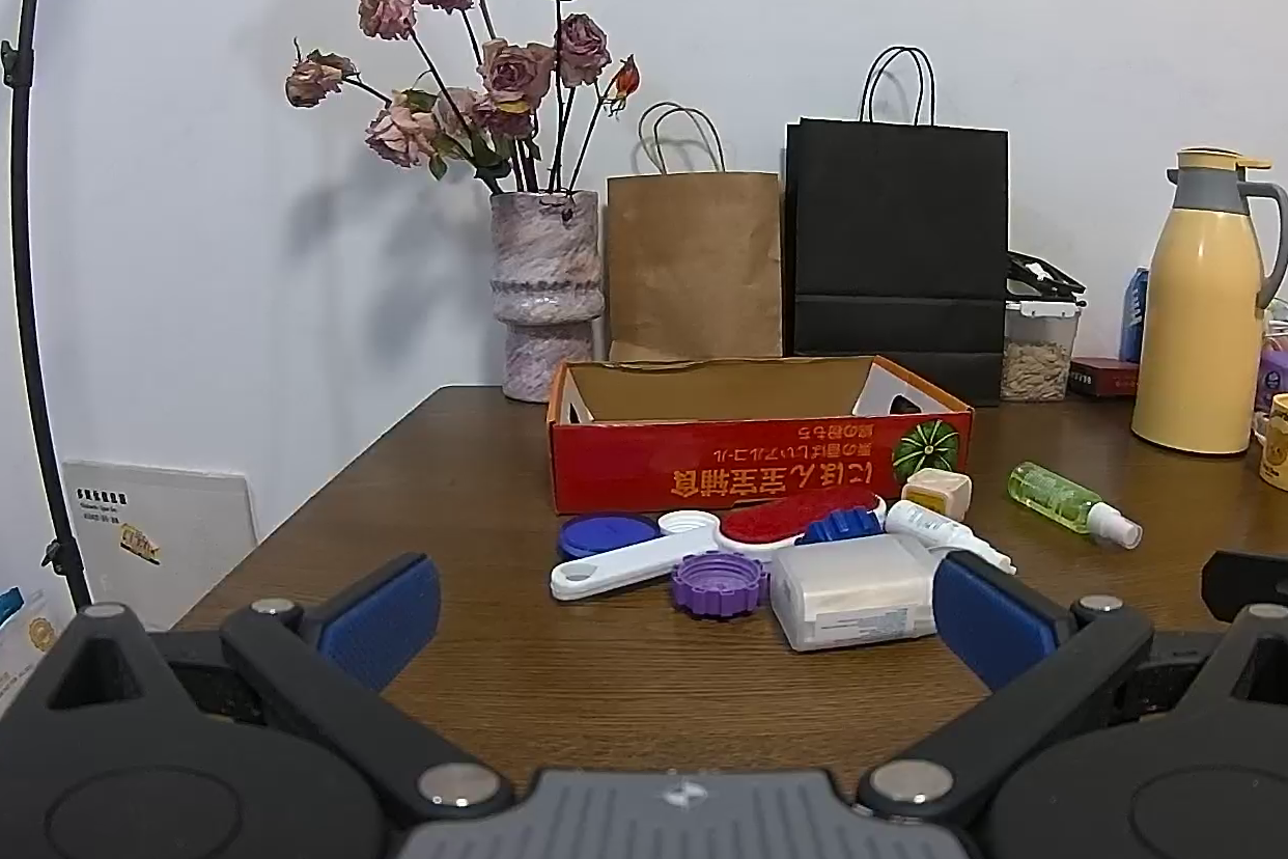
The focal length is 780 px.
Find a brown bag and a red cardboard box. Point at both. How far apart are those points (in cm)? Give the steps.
Brown bag: at (690, 239), depth ~ 89.9 cm
Red cardboard box: at (724, 431), depth ~ 56.1 cm
Gap across the image ~ 19.8 cm
Depth gap = 89.9 - 56.1 = 33.8 cm
Distance = sqrt(gap across the image**2 + depth gap**2) = sqrt(19.8**2 + 33.8**2) = 39.2 cm
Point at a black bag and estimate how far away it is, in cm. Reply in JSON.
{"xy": [897, 216], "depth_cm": 84.7}
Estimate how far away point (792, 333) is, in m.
0.891
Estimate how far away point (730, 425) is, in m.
0.560
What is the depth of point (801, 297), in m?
0.863
